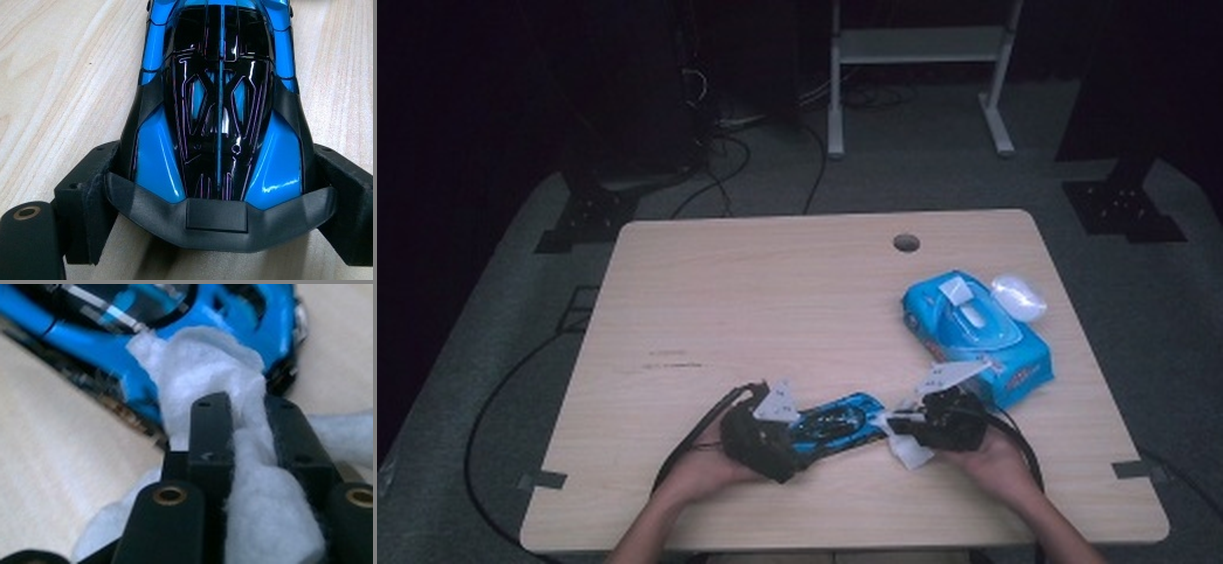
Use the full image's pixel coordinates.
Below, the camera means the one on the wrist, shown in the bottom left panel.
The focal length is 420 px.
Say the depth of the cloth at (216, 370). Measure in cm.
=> 9.5 cm.
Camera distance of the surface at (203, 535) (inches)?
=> 2.4 in.
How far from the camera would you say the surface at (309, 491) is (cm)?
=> 7.2 cm.
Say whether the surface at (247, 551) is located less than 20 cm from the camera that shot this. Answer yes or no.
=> Yes.
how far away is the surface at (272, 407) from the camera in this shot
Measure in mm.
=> 91 mm.
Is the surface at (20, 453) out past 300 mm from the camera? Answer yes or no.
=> No.
